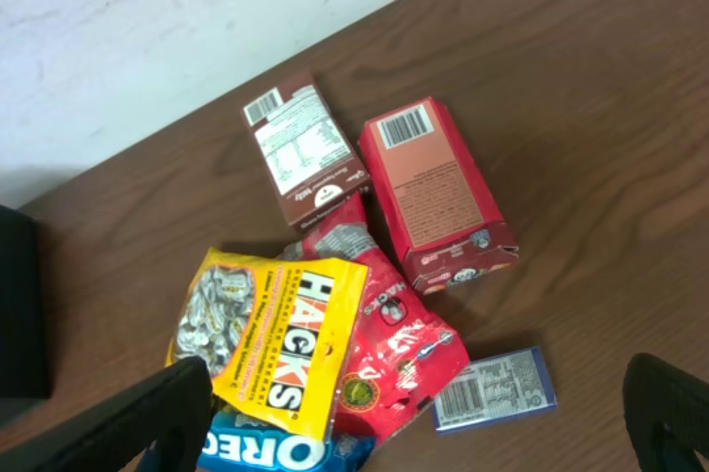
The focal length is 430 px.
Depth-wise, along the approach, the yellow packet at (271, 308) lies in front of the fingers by 169 millimetres.
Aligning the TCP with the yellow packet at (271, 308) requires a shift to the left.
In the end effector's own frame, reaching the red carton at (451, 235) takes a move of 26 millimetres right, 51 millimetres down and 195 millimetres forward.
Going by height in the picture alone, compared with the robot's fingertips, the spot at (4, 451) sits lower.
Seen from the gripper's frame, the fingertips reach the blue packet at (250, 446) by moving 102 millimetres left, 161 millimetres down and 114 millimetres forward.
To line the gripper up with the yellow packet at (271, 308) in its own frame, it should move 96 millimetres left and 95 millimetres down.
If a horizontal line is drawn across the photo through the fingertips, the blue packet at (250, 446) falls below it.
